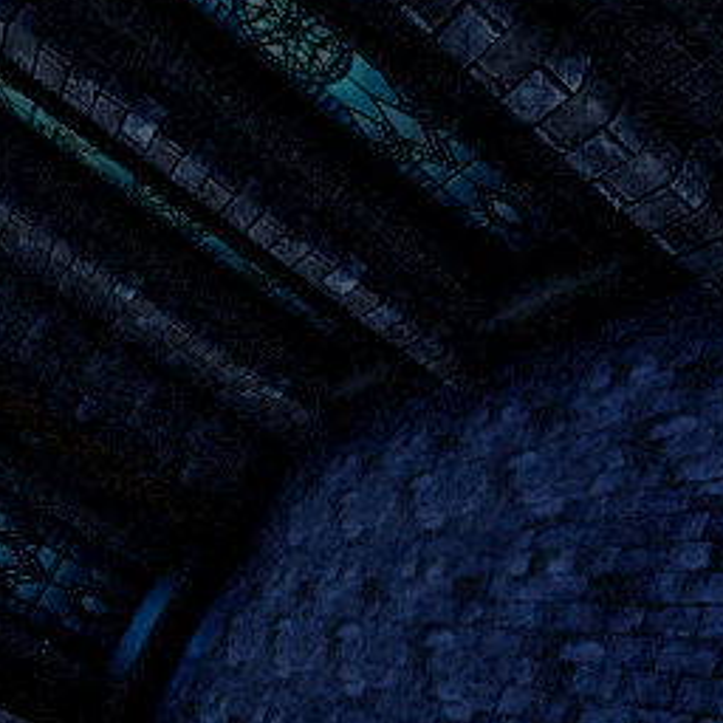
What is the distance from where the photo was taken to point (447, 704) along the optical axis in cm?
553

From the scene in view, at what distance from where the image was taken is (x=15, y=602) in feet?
34.7

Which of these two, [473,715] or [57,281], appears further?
[57,281]

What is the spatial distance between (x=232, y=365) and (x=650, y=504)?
613 centimetres

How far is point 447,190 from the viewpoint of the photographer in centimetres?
705

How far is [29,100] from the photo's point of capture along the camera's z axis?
28.6 feet

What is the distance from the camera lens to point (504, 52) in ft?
16.7

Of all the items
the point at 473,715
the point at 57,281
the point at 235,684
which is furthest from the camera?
the point at 57,281

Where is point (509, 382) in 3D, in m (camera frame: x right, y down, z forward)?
(1.26, 0.24, 7.79)

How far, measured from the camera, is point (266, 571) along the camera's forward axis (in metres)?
10.1

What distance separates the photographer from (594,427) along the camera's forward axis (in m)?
6.19

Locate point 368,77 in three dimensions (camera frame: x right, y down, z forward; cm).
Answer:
(4, -182, 649)

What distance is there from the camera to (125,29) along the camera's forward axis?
665 centimetres

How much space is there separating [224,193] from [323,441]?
4.52 metres

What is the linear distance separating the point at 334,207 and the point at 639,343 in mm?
2606

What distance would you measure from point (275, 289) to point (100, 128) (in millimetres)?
2325

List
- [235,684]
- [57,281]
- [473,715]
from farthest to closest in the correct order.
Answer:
[57,281]
[235,684]
[473,715]

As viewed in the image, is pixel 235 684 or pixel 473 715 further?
pixel 235 684

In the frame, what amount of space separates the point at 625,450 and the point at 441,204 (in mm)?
2509

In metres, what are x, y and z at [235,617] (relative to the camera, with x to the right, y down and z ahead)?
(-1.46, 3.00, 10.09)

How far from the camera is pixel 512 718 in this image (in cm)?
492

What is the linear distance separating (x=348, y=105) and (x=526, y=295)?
6.16 feet
